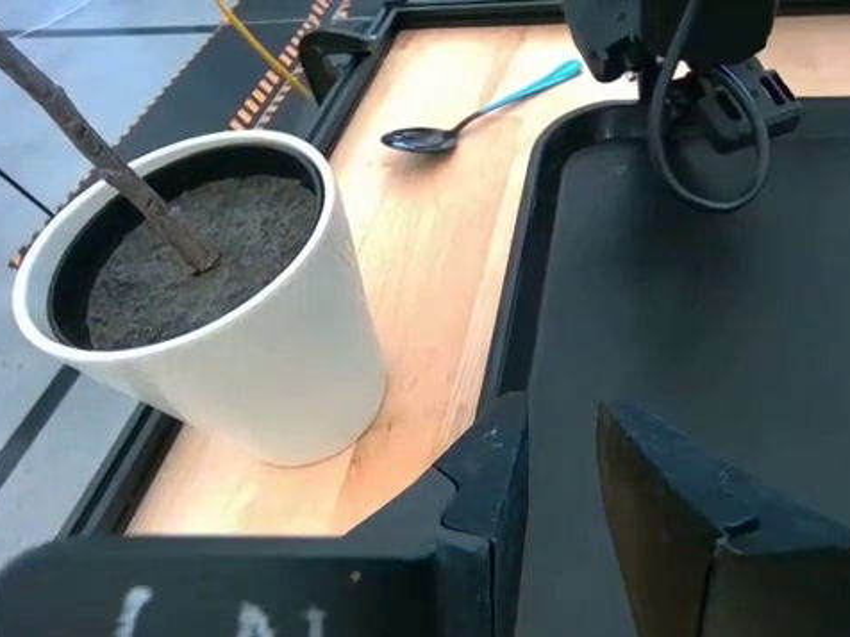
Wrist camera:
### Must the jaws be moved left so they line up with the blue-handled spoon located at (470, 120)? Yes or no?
yes

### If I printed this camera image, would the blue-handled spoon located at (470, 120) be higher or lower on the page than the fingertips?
The blue-handled spoon located at (470, 120) is higher in the camera image.

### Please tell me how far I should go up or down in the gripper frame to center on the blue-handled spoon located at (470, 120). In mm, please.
It's 53 mm up.

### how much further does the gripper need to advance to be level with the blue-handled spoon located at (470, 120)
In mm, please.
Looks like 416 mm.

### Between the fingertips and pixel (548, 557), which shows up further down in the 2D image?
Pixel (548, 557) is further down in the 2D image.

